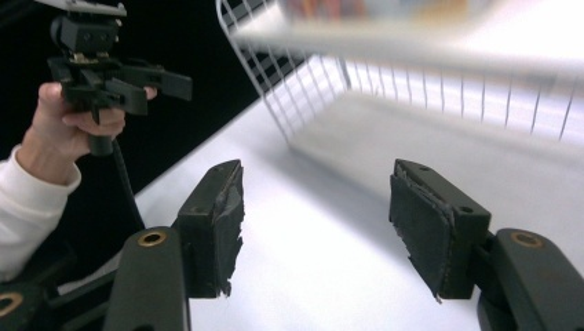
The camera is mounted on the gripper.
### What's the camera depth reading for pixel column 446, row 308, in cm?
25.9

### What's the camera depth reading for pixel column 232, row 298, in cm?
35.1

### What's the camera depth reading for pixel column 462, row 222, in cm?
6.9

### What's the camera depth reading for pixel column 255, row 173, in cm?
49.3

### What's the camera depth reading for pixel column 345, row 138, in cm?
44.5

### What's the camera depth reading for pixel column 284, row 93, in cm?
62.1

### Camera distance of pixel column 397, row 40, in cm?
19.0

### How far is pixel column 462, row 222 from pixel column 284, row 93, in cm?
57.8

